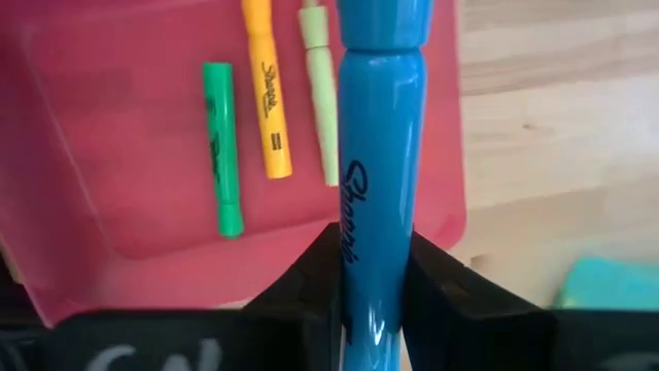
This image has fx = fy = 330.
depth of the surface at (466, 92): 25.3 cm
direct distance the surface at (539, 180)–the surface at (210, 247): 27.7 cm
the surface at (204, 141) distance from viewpoint: 23.3 cm
camera-to-surface at (210, 247) distance: 25.4 cm
camera-to-surface at (499, 125) distance: 26.5 cm
spatial distance the surface at (499, 125) to the surface at (204, 141): 22.6 cm
camera proximity the surface at (539, 180) vs the surface at (298, 145): the surface at (298, 145)
the surface at (466, 92)–the surface at (298, 145) distance: 13.5 cm
